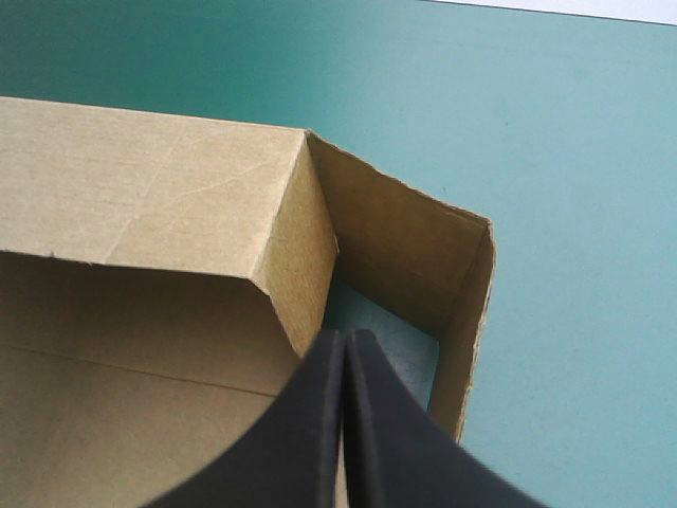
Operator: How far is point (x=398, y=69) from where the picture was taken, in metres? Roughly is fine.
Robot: Estimated at 0.51 metres.
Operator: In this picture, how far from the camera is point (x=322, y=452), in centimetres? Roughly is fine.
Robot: I'd estimate 7 centimetres.
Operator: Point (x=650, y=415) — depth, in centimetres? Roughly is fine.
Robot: That's 37 centimetres.
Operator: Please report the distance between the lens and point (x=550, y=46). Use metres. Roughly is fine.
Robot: 0.51 metres from the camera.
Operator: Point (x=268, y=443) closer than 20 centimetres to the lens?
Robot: Yes
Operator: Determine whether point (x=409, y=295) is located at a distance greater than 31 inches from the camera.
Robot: No
